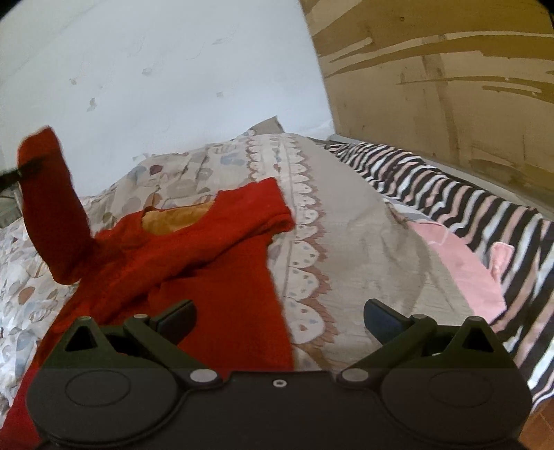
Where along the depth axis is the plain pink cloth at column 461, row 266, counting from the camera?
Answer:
8.9 in
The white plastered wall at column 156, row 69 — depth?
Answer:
44.4 in
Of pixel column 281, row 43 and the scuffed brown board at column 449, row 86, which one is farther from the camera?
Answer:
Pixel column 281, row 43
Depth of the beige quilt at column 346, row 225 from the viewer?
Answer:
12.8 in
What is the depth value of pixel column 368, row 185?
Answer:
18.9 in
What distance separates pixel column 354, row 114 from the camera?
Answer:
45.2 in
